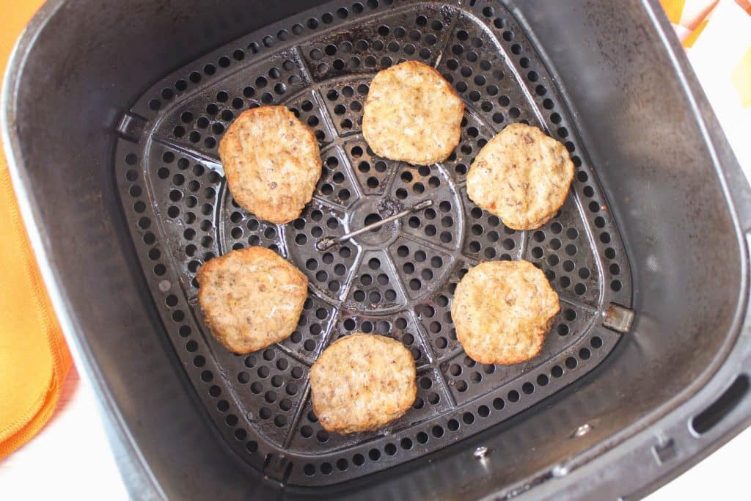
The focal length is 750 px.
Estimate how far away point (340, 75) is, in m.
0.417
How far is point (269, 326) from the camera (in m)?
0.394
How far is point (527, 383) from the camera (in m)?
0.405
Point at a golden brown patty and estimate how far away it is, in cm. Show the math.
Location: (270, 163)
Edge pixels: (257, 108), (287, 221)
Span in pixels = √((287 − 257)² + (221 − 108)²) = 117 px
Physical span ≈ 6.2 cm
Distance = focal length × physical span ÷ span in pixels = 750 × 6.2 ÷ 117 = 39.7 cm
